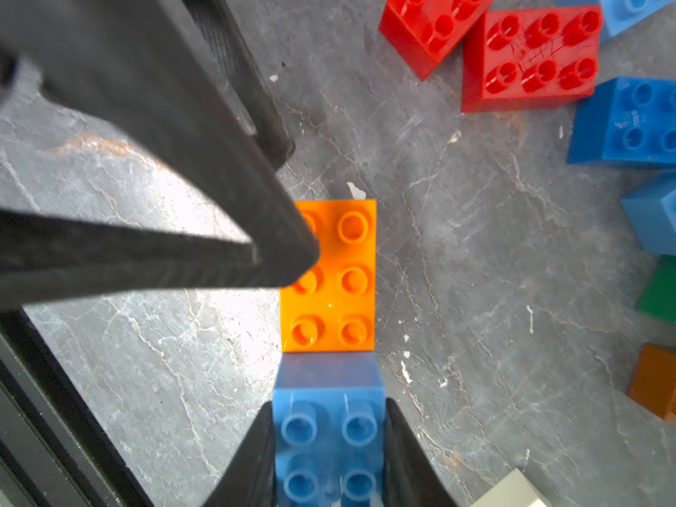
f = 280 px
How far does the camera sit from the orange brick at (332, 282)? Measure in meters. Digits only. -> 0.092
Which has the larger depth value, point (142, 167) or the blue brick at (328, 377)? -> point (142, 167)
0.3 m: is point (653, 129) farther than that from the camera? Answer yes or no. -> no
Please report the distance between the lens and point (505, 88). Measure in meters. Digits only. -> 0.120
